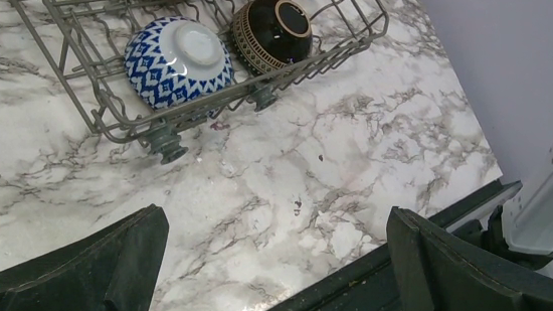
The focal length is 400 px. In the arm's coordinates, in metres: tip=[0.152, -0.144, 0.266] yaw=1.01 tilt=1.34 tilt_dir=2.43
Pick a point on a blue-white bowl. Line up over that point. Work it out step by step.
Blue-white bowl: at (181, 62)
Where the gripper would land: (126, 290)
Offset right in the picture ≈ 0.004 m
Offset up in the picture ≈ 0.206 m
Picture right, in the arm's axes = (cos(yaw), sin(yaw)) = (cos(1.01), sin(1.01)) = (0.532, 0.847)
Picture up, in the arm's axes = (-sin(yaw), cos(yaw)) = (-0.847, 0.532)
Move = offset right * picture right + offset up * picture up = 0.004 * (0.532, 0.847) + 0.206 * (-0.847, 0.532) = (-0.172, 0.113) m
Target = tip + move = (0.152, -0.144) + (-0.172, 0.113) = (-0.020, -0.031) m
Length of the move = sqrt((-0.172)^2 + 0.113^2) = 0.206 m
Lined up to begin with (within 0.02 m)? 0.206 >= 0.02, so no
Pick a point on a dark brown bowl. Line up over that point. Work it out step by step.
Dark brown bowl: at (271, 33)
Where the gripper would land: (126, 290)
Offset right in the picture ≈ 0.104 m
Offset up in the picture ≈ 0.292 m
Picture right, in the arm's axes = (cos(yaw), sin(yaw)) = (cos(1.01), sin(1.01)) = (0.532, 0.847)
Picture up, in the arm's axes = (-sin(yaw), cos(yaw)) = (-0.847, 0.532)
Move = offset right * picture right + offset up * picture up = 0.104 * (0.532, 0.847) + 0.292 * (-0.847, 0.532) = (-0.192, 0.243) m
Target = tip + move = (0.152, -0.144) + (-0.192, 0.243) = (-0.040, 0.099) m
Length of the move = sqrt((-0.192)^2 + 0.243^2) = 0.310 m
Lined up to begin with (within 0.02 m)? 0.310 >= 0.02, so no
